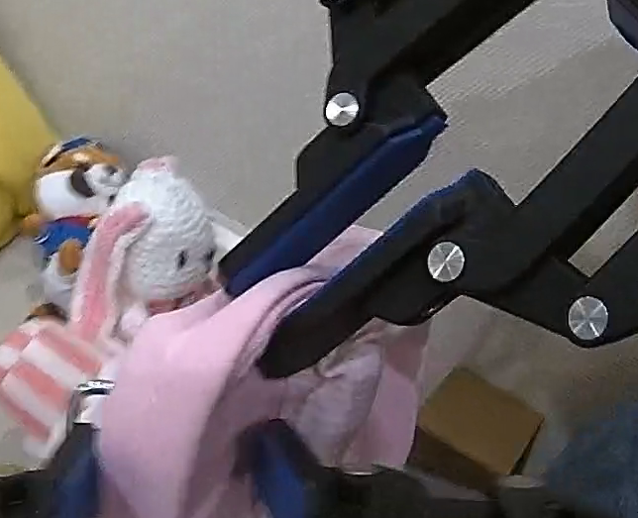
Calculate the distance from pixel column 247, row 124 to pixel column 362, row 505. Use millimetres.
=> 362 millimetres.
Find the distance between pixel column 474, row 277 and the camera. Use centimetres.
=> 12.5 centimetres.
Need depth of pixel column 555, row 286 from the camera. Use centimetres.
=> 12.0 centimetres.
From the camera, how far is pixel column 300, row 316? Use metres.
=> 0.139 metres.
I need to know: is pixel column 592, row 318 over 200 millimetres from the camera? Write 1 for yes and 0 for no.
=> 0
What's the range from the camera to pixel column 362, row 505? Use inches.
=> 4.0 inches.
